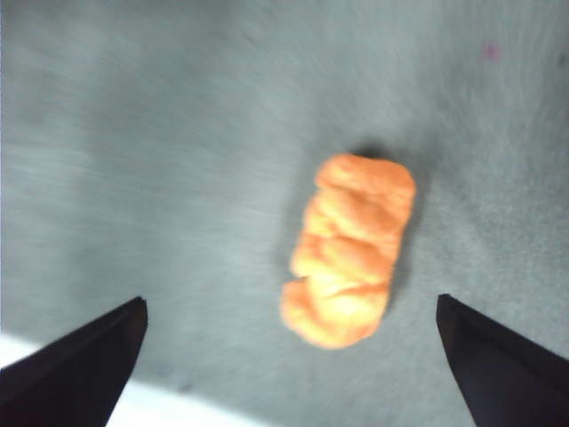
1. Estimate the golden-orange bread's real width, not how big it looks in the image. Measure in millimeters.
56
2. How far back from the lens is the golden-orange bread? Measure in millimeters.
215
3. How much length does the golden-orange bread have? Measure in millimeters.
109
